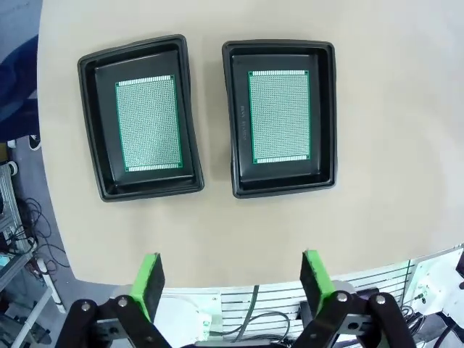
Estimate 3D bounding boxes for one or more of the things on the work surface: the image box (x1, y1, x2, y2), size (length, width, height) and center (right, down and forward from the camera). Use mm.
black plastic tray: [78, 35, 204, 202], [191, 139, 30], [-113, -66, 305] mm
black plastic tray: [223, 40, 336, 198], [192, 138, 31], [64, -70, 316] mm

